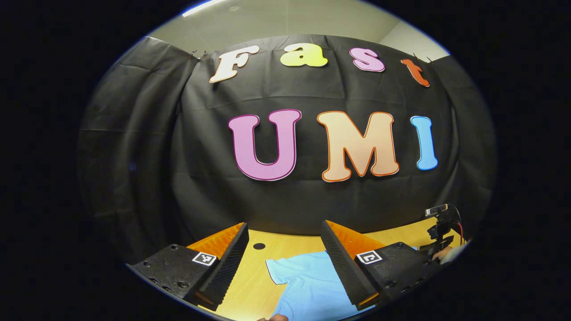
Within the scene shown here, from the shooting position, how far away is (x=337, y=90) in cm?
49.6

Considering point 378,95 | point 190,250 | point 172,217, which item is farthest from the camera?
point 172,217

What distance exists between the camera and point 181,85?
0.59 meters

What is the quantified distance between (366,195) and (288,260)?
0.42 m

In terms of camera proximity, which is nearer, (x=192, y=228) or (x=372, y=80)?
(x=372, y=80)

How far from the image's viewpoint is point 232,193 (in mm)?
616

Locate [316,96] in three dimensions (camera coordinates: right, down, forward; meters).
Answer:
(0.124, -0.309, 0.509)

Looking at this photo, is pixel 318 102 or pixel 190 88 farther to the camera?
pixel 190 88

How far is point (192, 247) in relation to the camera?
3.03 inches

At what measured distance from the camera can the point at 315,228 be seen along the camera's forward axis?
1.886 feet

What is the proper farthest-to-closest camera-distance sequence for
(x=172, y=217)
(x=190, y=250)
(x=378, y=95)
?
(x=172, y=217), (x=378, y=95), (x=190, y=250)

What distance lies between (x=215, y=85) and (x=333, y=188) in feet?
2.69

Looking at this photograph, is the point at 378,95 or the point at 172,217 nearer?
the point at 378,95

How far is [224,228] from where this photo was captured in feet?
2.07

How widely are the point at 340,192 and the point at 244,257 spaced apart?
0.48 m

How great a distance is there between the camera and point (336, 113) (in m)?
0.49

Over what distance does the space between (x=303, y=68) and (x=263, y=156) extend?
19.60 inches

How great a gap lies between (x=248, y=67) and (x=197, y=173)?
2.220 feet

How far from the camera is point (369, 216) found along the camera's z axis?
507mm

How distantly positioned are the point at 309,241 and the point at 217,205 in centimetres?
48.4

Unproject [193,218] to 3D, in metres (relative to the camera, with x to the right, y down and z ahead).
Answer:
(-0.515, 0.352, 0.619)

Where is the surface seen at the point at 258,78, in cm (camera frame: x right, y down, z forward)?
(-12.7, -45.3, 55.4)

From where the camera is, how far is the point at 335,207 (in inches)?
21.11
